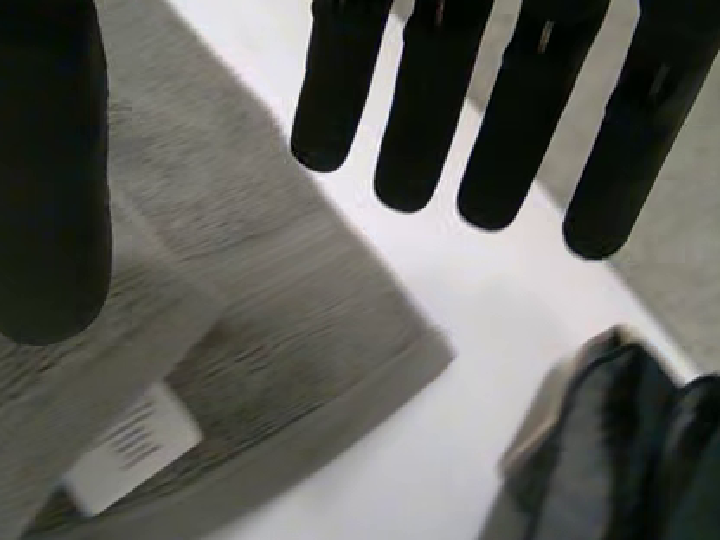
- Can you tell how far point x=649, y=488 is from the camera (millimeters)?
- 257 millimeters
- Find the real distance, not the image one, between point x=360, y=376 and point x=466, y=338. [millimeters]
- 92 millimeters
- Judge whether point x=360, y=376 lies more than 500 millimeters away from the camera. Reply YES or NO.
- NO
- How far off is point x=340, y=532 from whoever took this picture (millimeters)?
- 244 millimeters
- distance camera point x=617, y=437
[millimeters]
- 298 millimeters
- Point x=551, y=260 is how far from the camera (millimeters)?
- 522 millimeters
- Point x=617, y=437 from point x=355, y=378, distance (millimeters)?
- 118 millimeters
